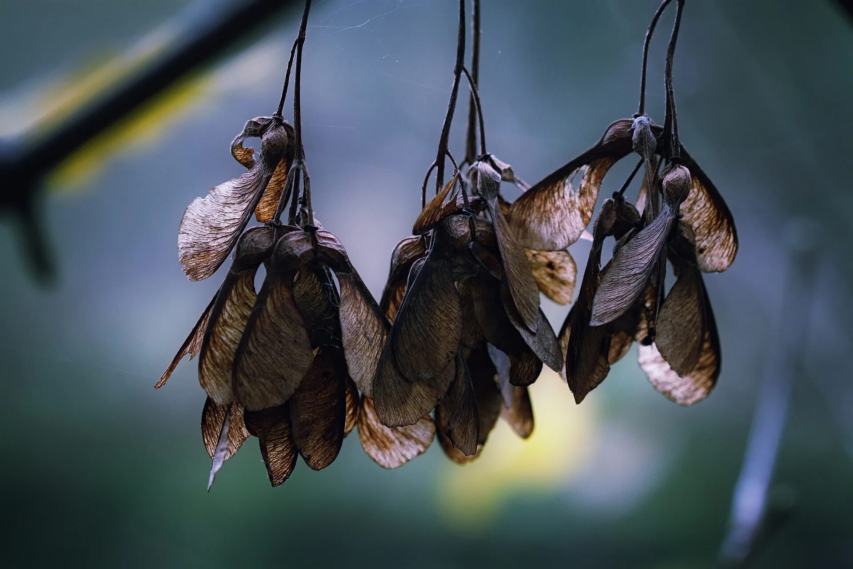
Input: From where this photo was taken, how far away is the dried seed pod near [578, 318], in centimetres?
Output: 16.6 cm, roughly.
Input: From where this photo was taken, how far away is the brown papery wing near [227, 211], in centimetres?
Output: 16.9 cm, roughly.
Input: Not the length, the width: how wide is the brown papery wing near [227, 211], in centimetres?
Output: Somewhere near 1.1 cm.
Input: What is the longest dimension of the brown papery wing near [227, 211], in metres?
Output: 0.035 m or so.
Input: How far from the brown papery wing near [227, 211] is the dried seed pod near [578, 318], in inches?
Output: Around 2.9 in, point to point.
